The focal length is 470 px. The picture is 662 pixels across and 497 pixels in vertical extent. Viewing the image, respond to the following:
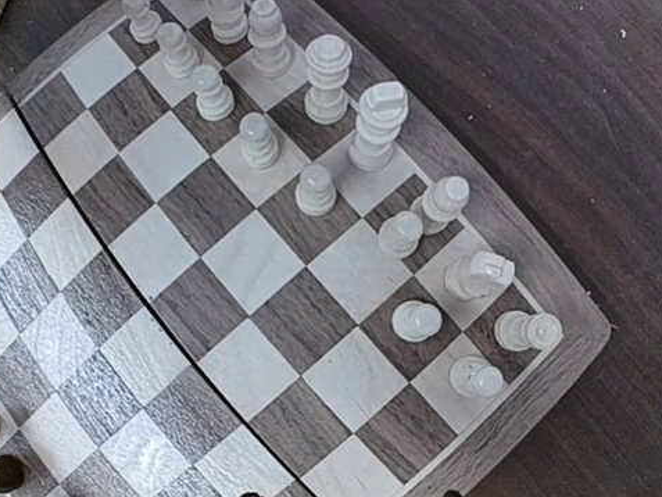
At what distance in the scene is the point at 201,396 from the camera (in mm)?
174

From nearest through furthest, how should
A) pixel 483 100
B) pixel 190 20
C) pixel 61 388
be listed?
pixel 61 388 < pixel 190 20 < pixel 483 100

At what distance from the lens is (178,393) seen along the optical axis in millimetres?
174

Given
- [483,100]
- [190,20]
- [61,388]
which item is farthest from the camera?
[483,100]

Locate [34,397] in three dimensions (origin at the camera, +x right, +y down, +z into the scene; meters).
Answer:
(-0.131, 0.064, 0.172)

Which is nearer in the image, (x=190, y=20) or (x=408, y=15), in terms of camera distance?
(x=190, y=20)

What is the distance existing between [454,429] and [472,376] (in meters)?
0.032

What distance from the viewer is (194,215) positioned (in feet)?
0.610

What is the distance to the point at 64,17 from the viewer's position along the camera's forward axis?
230 mm

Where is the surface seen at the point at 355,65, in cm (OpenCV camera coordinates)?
(1.1, -8.2, 20.0)

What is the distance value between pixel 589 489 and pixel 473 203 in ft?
0.524

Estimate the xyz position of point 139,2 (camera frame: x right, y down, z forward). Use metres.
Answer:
(-0.084, -0.107, 0.175)

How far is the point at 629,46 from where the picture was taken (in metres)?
0.238

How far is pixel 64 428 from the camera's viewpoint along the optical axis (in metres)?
0.170

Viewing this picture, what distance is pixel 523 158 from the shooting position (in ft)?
0.727

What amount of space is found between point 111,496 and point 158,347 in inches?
2.77

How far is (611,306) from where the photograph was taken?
0.211m

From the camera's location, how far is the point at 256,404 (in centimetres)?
17.4

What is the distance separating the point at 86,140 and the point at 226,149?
0.067 metres

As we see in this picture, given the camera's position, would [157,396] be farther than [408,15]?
No

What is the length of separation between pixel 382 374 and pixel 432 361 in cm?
2.0

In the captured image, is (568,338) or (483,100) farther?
(483,100)

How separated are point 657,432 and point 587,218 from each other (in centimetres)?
12.5
